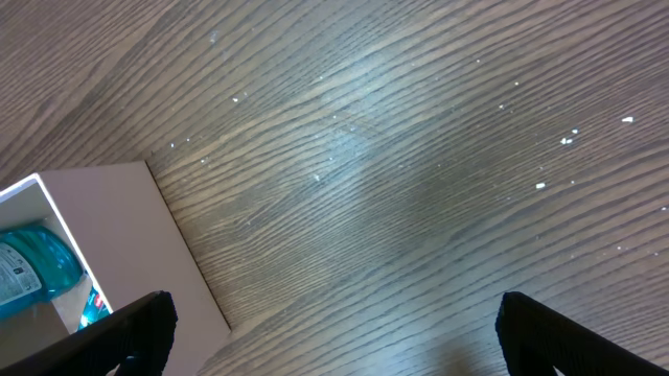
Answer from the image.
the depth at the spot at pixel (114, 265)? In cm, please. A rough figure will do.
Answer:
25 cm.
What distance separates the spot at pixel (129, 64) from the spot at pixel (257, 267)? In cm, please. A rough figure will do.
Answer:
22 cm.
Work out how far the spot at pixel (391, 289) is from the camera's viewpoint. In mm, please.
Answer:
299 mm.
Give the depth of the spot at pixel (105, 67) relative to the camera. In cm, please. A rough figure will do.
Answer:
32 cm.
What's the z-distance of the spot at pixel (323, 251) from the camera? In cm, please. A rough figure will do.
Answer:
30 cm.
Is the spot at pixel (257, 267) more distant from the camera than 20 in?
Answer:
Nope.
